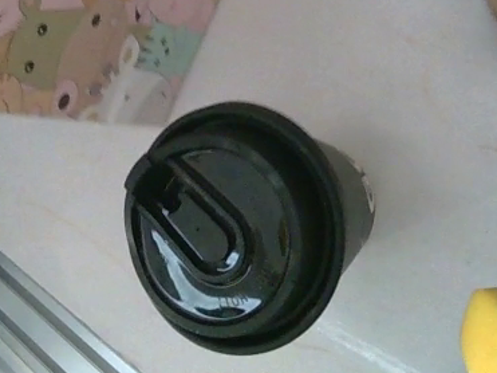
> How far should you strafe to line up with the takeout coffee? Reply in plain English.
The arm's lateral step to align the jaws with the takeout coffee is 0.4 inches right.
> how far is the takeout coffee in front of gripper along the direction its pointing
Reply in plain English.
In the pointing direction, the distance still to close between the jaws and the takeout coffee is 2.8 inches.
